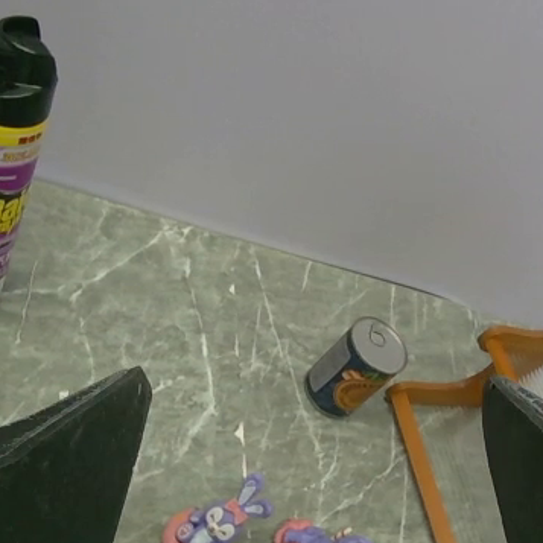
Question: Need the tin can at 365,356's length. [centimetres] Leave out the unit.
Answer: 12.5

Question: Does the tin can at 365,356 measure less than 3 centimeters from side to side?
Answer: no

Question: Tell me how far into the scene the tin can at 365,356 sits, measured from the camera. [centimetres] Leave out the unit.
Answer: 63.5

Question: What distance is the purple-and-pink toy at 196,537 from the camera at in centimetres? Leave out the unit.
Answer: 50.6

